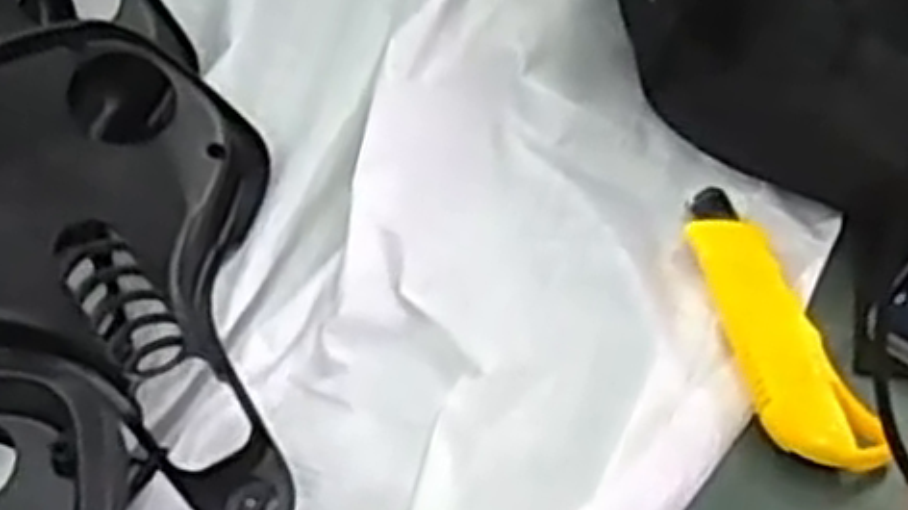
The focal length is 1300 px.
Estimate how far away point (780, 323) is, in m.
0.534
